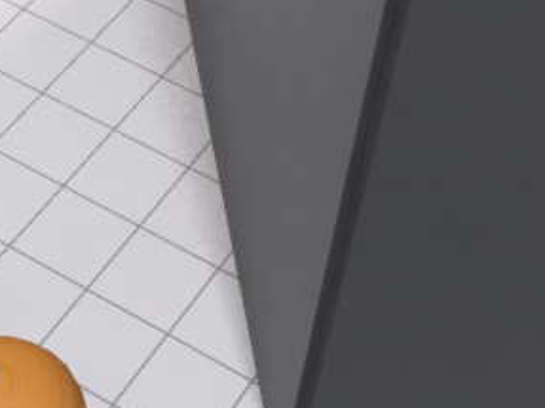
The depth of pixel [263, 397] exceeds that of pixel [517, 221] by 14 cm.
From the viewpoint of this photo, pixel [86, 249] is 58 cm away.
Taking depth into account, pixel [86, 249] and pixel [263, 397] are 11 cm apart.
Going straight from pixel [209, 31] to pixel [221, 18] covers 4 cm.
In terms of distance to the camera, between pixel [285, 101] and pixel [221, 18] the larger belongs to pixel [221, 18].
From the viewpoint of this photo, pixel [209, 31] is 61 cm away.
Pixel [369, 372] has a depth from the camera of 45 cm.
